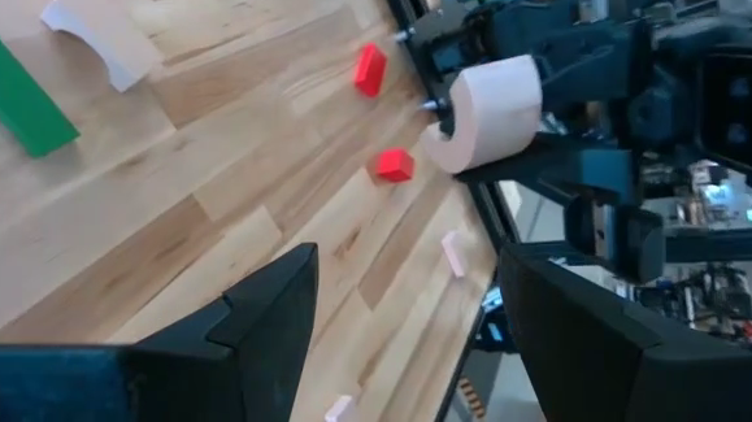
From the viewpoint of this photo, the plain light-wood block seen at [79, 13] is 25 cm away.
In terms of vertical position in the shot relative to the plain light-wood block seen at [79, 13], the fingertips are further down.
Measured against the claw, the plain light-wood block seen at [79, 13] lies left.
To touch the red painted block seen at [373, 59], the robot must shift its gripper 2 cm left, 3 cm up and 44 cm forward.
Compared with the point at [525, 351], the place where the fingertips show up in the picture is higher.
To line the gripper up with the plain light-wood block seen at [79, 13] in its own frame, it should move 19 cm left and 7 cm up.
